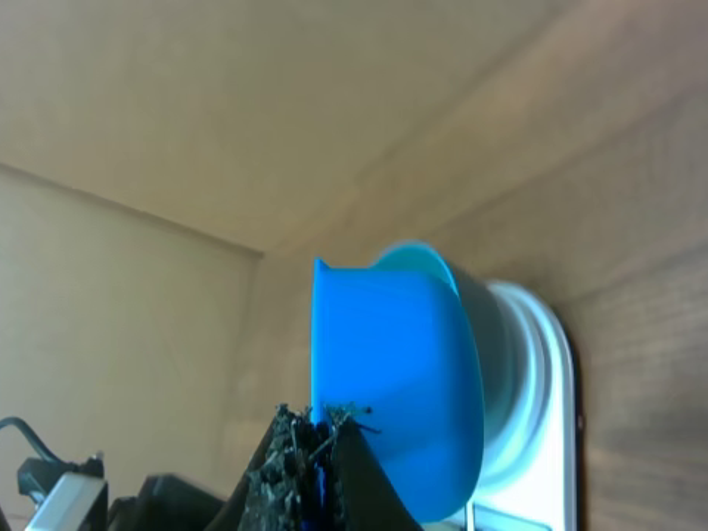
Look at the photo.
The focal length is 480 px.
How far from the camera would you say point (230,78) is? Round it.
57 cm
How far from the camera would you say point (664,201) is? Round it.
30 cm
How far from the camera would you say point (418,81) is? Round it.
54 cm
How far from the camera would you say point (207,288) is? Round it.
100 cm
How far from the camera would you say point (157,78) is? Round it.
58 cm
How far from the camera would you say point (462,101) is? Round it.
54 cm
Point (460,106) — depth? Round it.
54 cm
